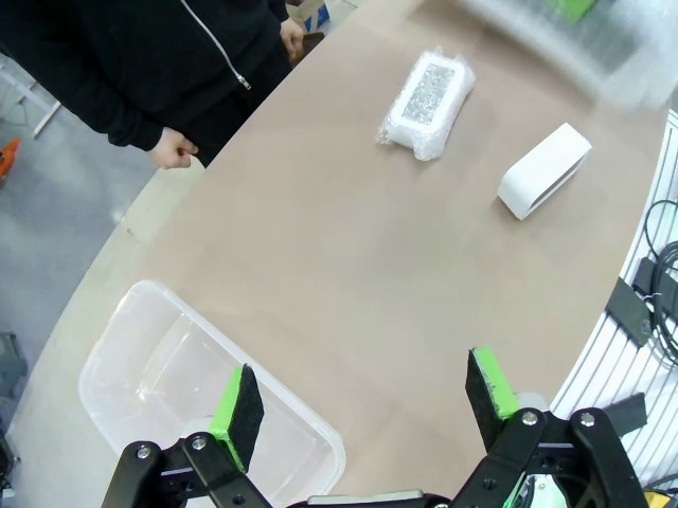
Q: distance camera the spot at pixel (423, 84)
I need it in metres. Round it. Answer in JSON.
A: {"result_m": 0.48}
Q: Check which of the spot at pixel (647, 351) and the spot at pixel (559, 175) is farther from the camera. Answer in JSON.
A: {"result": "spot at pixel (647, 351)"}
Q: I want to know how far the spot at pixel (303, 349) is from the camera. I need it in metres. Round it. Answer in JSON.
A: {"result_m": 0.47}
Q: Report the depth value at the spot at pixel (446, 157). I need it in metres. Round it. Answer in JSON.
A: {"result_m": 0.50}
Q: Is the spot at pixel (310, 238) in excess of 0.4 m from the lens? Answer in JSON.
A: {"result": true}
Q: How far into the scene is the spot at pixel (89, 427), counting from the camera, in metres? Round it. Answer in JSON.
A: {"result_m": 1.47}
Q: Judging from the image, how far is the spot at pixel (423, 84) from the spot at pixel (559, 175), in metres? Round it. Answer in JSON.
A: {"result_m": 0.22}
